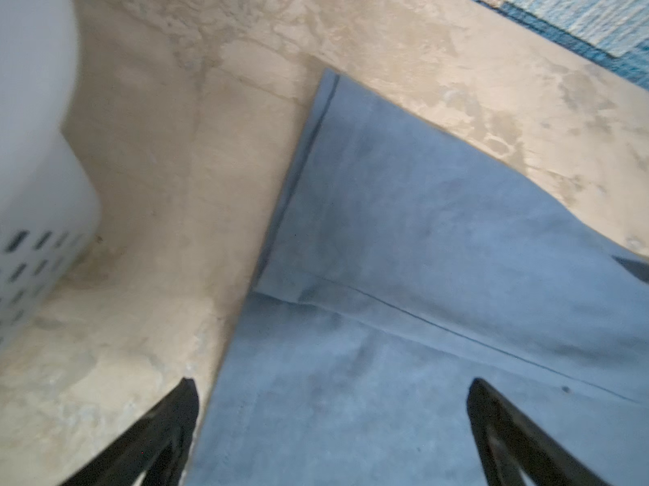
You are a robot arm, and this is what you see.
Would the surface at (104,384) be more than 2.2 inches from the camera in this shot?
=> Yes.
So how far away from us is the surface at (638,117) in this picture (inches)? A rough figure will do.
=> 9 inches or so.
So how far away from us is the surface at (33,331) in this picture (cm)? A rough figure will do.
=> About 12 centimeters from the camera.
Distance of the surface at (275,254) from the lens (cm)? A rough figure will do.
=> Its depth is about 15 centimeters.
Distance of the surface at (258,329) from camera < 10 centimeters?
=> No.
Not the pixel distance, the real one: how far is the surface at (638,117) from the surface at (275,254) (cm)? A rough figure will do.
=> It comes to 34 centimeters.
